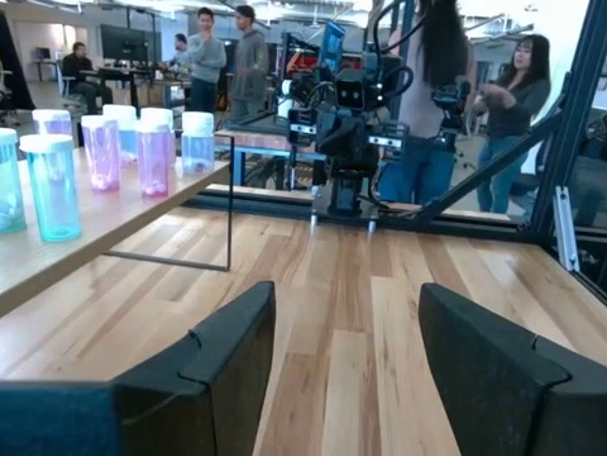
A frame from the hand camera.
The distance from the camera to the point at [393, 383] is 36.8 centimetres.
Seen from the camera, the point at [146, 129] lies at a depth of 34.1 centimetres.
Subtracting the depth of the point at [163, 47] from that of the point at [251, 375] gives -426.7 centimetres.
